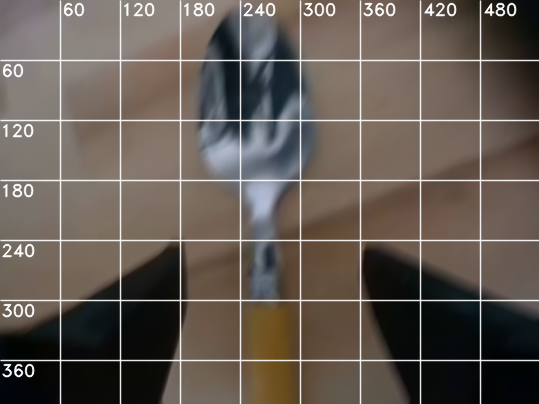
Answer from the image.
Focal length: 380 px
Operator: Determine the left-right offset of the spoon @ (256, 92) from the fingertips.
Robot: left by 0.3 in
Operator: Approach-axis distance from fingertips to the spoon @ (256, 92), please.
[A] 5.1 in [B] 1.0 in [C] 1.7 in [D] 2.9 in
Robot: [C]
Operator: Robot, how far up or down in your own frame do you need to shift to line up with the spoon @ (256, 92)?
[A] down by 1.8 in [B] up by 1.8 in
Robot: [B]
